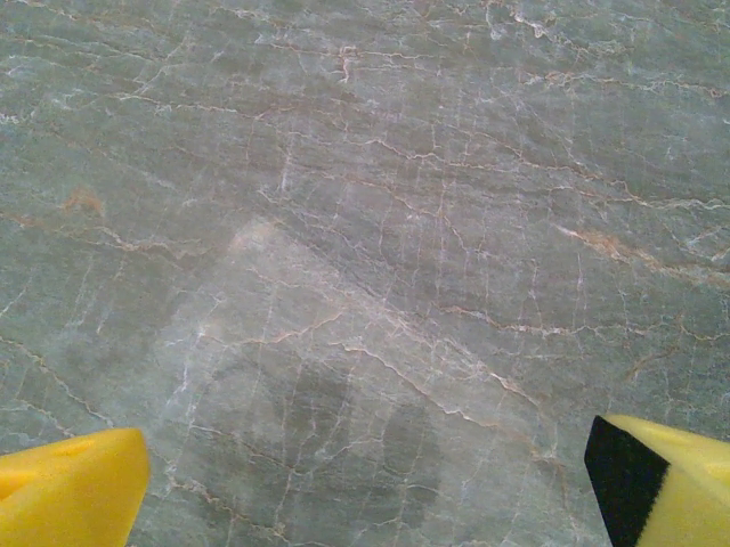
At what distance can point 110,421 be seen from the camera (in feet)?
0.57

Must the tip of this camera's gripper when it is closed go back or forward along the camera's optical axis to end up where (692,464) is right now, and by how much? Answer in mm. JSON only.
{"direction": "back", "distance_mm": 26}

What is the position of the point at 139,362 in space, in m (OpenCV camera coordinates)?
(-0.089, 0.036, 0.181)

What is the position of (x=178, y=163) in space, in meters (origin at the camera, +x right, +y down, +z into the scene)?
(-0.083, -0.051, 0.204)

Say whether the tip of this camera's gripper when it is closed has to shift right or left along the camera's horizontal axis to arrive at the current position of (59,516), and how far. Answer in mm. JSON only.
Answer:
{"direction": "left", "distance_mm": 49}

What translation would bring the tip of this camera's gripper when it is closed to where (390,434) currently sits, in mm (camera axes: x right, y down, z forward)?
(12, 31, 89)

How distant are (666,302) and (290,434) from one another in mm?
182

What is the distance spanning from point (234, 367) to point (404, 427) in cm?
7.4

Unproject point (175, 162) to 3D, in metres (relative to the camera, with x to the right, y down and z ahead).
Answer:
(-0.084, -0.051, 0.204)

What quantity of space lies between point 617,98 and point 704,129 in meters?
0.05

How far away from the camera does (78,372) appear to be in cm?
17.7

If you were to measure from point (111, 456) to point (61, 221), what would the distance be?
148 millimetres

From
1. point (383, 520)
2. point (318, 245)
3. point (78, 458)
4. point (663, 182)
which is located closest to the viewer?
point (78, 458)

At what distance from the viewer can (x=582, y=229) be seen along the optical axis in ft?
0.70

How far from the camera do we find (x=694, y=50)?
9.87 inches

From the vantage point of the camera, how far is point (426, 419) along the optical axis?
18.5cm

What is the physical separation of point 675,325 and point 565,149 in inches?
3.89

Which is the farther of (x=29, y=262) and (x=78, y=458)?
(x=29, y=262)

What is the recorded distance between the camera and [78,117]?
205 millimetres

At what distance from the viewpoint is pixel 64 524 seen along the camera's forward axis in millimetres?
71

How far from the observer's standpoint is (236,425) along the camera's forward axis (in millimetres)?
178

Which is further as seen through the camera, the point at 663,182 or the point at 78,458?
the point at 663,182

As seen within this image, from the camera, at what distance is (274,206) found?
0.666ft

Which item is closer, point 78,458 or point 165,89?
point 78,458

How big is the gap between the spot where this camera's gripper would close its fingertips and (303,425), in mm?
94

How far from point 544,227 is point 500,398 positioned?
8.4cm

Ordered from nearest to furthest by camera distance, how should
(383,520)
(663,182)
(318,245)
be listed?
(383,520)
(318,245)
(663,182)
